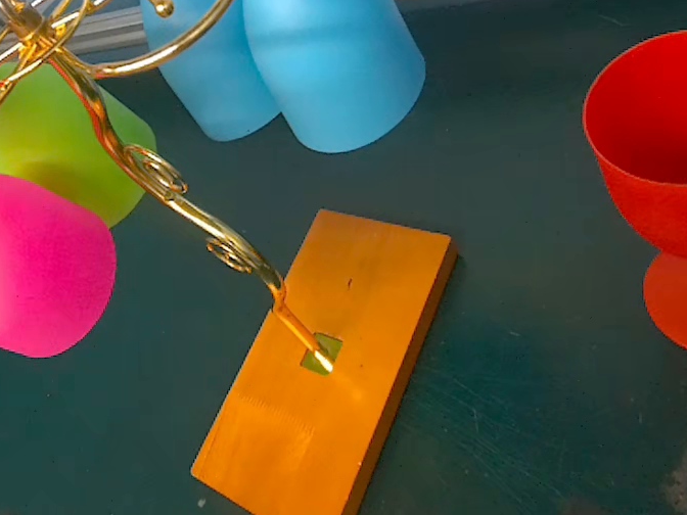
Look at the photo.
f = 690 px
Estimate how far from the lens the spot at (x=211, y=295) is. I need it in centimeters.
60.8 cm.
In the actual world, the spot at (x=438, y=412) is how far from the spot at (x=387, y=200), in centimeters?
17.3 cm.
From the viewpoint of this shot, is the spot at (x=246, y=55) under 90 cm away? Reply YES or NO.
YES.
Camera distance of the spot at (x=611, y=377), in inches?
17.4 in.
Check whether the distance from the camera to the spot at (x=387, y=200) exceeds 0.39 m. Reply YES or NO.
YES.
